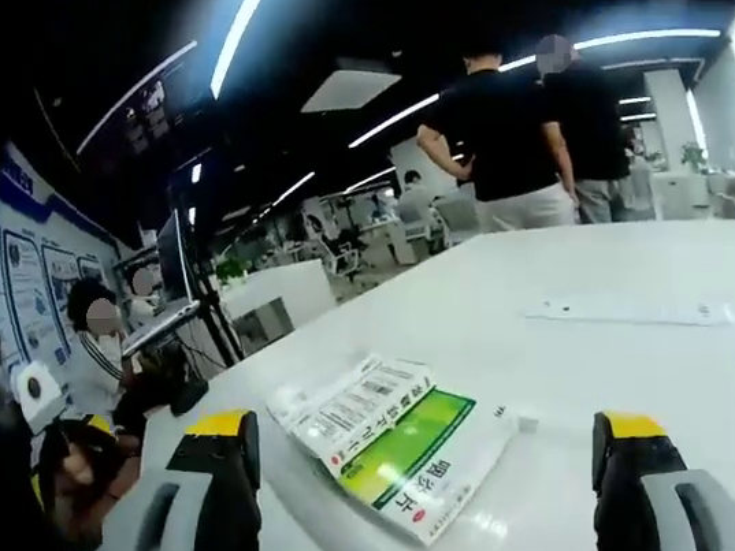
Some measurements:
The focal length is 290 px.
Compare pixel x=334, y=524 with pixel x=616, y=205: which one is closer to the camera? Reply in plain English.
Between pixel x=334, y=524 and pixel x=616, y=205, the one more in the foreground is pixel x=334, y=524.
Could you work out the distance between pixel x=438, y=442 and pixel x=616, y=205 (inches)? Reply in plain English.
The estimated distance from pixel x=616, y=205 to pixel x=438, y=442 is 61.4 inches.
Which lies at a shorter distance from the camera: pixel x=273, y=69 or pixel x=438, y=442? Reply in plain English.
When pixel x=273, y=69 and pixel x=438, y=442 are compared by distance to the camera, the closer is pixel x=438, y=442.
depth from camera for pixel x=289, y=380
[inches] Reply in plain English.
Pixel x=289, y=380 lies at roughly 16.6 inches from the camera.
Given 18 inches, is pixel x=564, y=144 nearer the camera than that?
Nope
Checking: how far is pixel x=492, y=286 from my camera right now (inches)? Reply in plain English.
From the viewpoint of this photo, pixel x=492, y=286 is 20.2 inches away.
